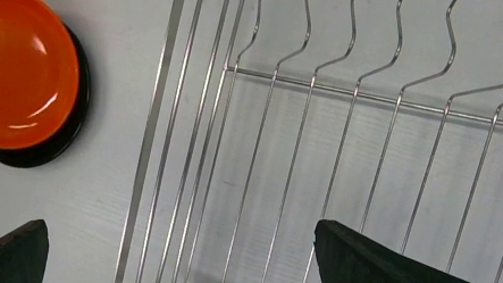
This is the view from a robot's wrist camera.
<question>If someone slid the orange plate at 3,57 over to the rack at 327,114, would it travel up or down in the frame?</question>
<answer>down</answer>
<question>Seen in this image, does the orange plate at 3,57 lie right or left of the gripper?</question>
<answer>left</answer>
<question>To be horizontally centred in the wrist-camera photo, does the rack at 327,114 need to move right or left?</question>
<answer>left</answer>
